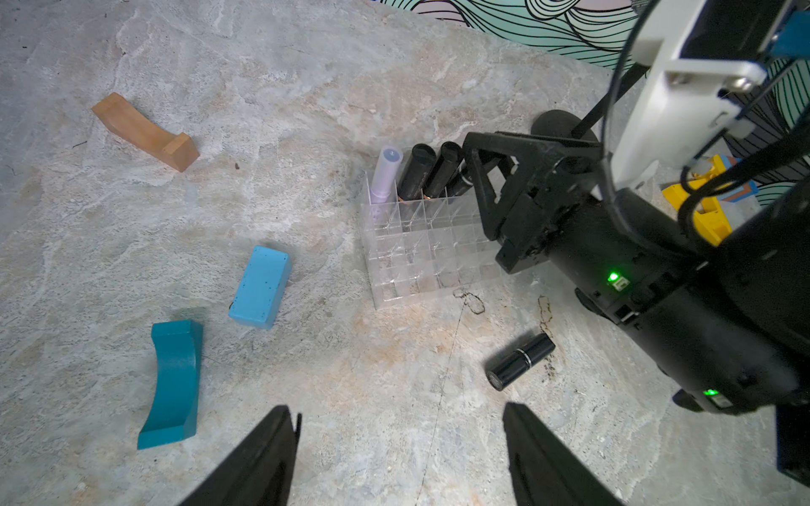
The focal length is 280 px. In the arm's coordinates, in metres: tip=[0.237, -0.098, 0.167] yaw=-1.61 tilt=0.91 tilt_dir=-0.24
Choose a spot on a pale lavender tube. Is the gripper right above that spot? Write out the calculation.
Pale lavender tube: at (385, 175)
Going straight down, the gripper lands at: (351, 403)
Gap right in the picture ≈ 0.011 m
Gap up in the picture ≈ 0.171 m
Picture right, in the arm's axes = (cos(yaw), sin(yaw)) = (cos(-1.61), sin(-1.61)) = (-0.039, -0.999)
Picture up, in the arm's axes = (-sin(yaw), cos(yaw)) = (0.999, -0.039)
Move = gap right * picture right + gap up * picture up = 0.011 * (-0.039, -0.999) + 0.171 * (0.999, -0.039) = (0.170, -0.018) m
Target = tip + move = (0.237, -0.098) + (0.170, -0.018) = (0.407, -0.116) m
Length of the move = sqrt(0.170^2 + (-0.018)^2) = 0.171 m
Lined up (within 0.02 m)? 0.171 >= 0.02, so no
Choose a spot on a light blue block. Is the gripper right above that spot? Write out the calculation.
Light blue block: at (260, 287)
Going straight down, the gripper lands at: (351, 403)
Gap right in the picture ≈ -0.079 m
Gap up in the picture ≈ 0.079 m
Picture right, in the arm's axes = (cos(yaw), sin(yaw)) = (cos(-1.61), sin(-1.61)) = (-0.039, -0.999)
Picture up, in the arm's axes = (-sin(yaw), cos(yaw)) = (0.999, -0.039)
Move = gap right * picture right + gap up * picture up = -0.079 * (-0.039, -0.999) + 0.079 * (0.999, -0.039) = (0.082, 0.076) m
Target = tip + move = (0.237, -0.098) + (0.082, 0.076) = (0.319, -0.022) m
Length of the move = sqrt(0.082^2 + 0.076^2) = 0.112 m
Lined up (within 0.02 m)? 0.112 >= 0.02, so no
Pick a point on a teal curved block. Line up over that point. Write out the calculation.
Teal curved block: at (172, 385)
Going straight down, the gripper lands at: (351, 403)
Gap right in the picture ≈ -0.129 m
Gap up in the picture ≈ 0.013 m
Picture right, in the arm's axes = (cos(yaw), sin(yaw)) = (cos(-1.61), sin(-1.61)) = (-0.039, -0.999)
Picture up, in the arm's axes = (-sin(yaw), cos(yaw)) = (0.999, -0.039)
Move = gap right * picture right + gap up * picture up = -0.129 * (-0.039, -0.999) + 0.013 * (0.999, -0.039) = (0.018, 0.128) m
Target = tip + move = (0.237, -0.098) + (0.018, 0.128) = (0.255, 0.030) m
Length of the move = sqrt(0.018^2 + 0.128^2) = 0.129 m
Lined up before the move (within 0.02 m)? 0.129 >= 0.02, so no
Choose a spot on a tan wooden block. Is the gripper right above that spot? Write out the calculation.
Tan wooden block: at (144, 132)
Going straight down, the gripper lands at: (351, 403)
Gap right in the picture ≈ -0.203 m
Gap up in the picture ≈ 0.212 m
Picture right, in the arm's axes = (cos(yaw), sin(yaw)) = (cos(-1.61), sin(-1.61)) = (-0.039, -0.999)
Picture up, in the arm's axes = (-sin(yaw), cos(yaw)) = (0.999, -0.039)
Move = gap right * picture right + gap up * picture up = -0.203 * (-0.039, -0.999) + 0.212 * (0.999, -0.039) = (0.220, 0.195) m
Target = tip + move = (0.237, -0.098) + (0.220, 0.195) = (0.457, 0.097) m
Length of the move = sqrt(0.220^2 + 0.195^2) = 0.294 m
Lined up (within 0.02 m)? 0.294 >= 0.02, so no
